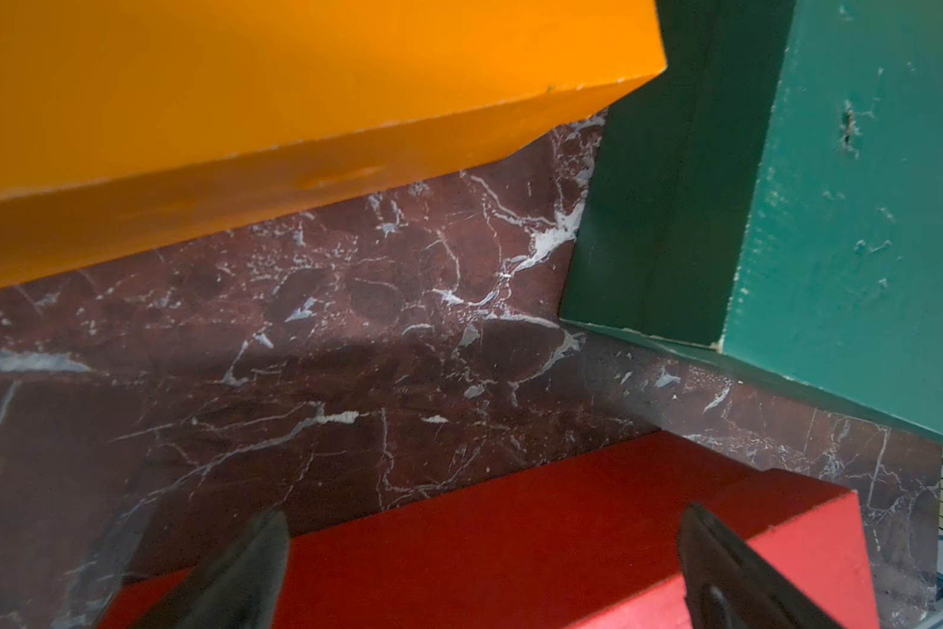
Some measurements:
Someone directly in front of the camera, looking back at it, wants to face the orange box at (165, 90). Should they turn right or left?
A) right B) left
A)
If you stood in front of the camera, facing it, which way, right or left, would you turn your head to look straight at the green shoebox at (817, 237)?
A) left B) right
A)
